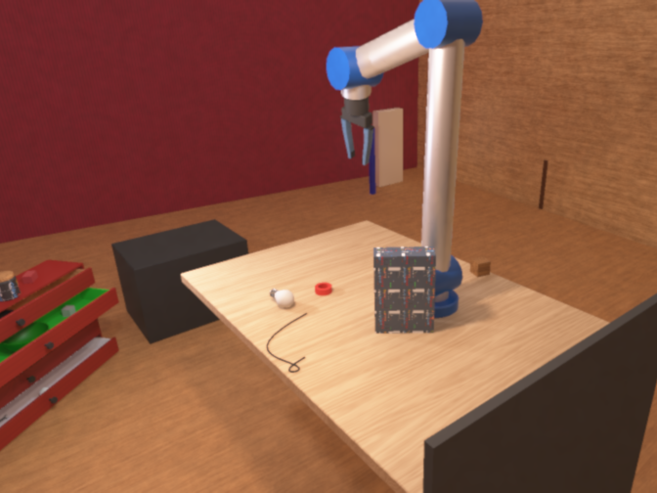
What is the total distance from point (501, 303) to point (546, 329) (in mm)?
157

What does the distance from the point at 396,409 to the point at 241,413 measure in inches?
46.53

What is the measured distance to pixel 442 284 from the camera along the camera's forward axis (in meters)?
1.327

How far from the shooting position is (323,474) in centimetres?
175.7

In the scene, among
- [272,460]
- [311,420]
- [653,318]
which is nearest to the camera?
[653,318]

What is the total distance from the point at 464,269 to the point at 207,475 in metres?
1.112

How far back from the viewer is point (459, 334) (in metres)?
1.280

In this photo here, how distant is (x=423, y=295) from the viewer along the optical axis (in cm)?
125.3

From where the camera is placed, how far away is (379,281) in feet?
4.092

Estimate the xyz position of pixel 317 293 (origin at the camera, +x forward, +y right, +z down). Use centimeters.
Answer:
(151.5, -3.1, 13.8)

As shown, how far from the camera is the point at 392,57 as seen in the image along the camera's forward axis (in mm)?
1211

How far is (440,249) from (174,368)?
1552 mm

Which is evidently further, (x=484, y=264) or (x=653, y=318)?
(x=484, y=264)

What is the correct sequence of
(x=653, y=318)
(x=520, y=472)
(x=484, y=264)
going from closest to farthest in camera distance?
(x=520, y=472) → (x=653, y=318) → (x=484, y=264)

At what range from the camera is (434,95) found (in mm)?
1160

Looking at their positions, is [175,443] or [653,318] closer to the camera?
[653,318]

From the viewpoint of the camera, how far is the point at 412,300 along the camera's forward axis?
49.65 inches

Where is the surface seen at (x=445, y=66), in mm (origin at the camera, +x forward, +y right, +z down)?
(1124, 258, -397)

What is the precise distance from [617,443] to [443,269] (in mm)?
583

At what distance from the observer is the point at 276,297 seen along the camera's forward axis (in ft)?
4.760

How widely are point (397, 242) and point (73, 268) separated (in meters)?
1.449

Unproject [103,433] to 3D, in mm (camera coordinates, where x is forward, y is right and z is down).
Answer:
(2023, -848, 708)

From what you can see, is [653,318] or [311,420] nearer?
[653,318]
